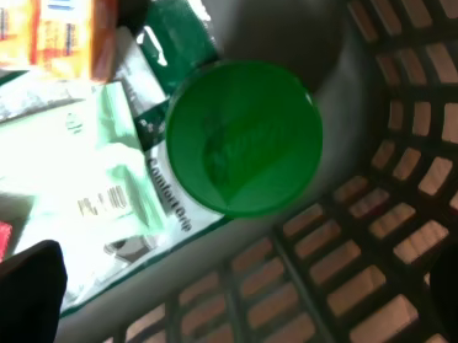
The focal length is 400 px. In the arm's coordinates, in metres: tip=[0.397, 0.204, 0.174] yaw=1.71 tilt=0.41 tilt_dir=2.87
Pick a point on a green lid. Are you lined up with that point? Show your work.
Green lid: pixel (245, 127)
Spot straight below the gripper: (215, 193)
Error right in the image ≈ 0.011 m
Error up in the image ≈ 0.026 m
Image right, in the arm's axes = (cos(yaw), sin(yaw)) = (cos(1.71), sin(1.71)) = (-0.139, 0.990)
Image up, in the arm's axes = (-sin(yaw), cos(yaw)) = (-0.990, -0.139)
Move = error right × image right + error up × image up = 0.011 × (-0.139, 0.990) + 0.026 × (-0.990, -0.139) = (-0.027, 0.007) m
Goal = tip + move = (0.397, 0.204) + (-0.027, 0.007) = (0.370, 0.211) m
Distance to move = √((-0.027)² + 0.007²) = 0.028 m
Lined up (within 0.02 m)? 0.028 ≥ 0.02, so no
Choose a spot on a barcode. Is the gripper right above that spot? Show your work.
Barcode: pixel (108, 202)
Spot straight below the gripper: (215, 193)
Error right in the image ≈ -0.051 m
Error up in the image ≈ -0.019 m
Image right, in the arm's axes = (cos(yaw), sin(yaw)) = (cos(1.71), sin(1.71)) = (-0.139, 0.990)
Image up, in the arm's axes = (-sin(yaw), cos(yaw)) = (-0.990, -0.139)
Move = error right × image right + error up × image up = -0.051 × (-0.139, 0.990) + (-0.019) × (-0.990, -0.139) = (0.026, -0.048) m
Goal = tip + move = (0.397, 0.204) + (0.026, -0.048) = (0.423, 0.156) m
Distance to move = √(0.026² + (-0.048)²) = 0.055 m
Lined up (within 0.02 m)? 0.055 ≥ 0.02, so no
